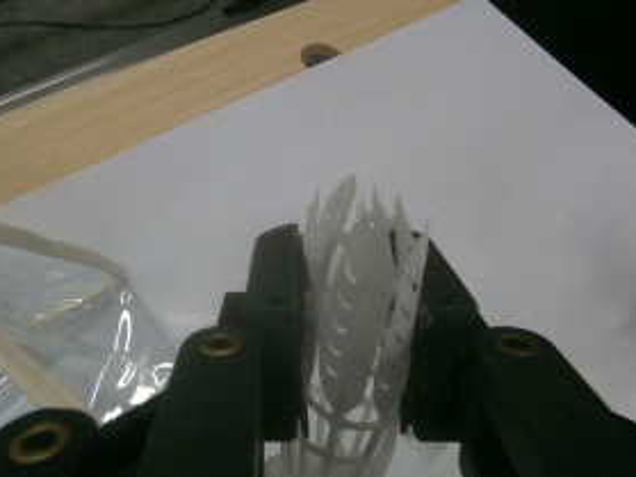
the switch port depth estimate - Switch port not visible.
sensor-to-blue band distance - Not in frame.
